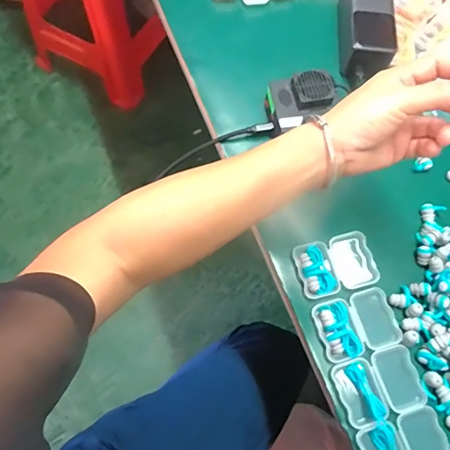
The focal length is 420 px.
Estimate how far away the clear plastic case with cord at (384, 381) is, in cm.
38.2
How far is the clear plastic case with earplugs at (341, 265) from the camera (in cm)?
42.0
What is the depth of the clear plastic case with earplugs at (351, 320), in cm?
40.0
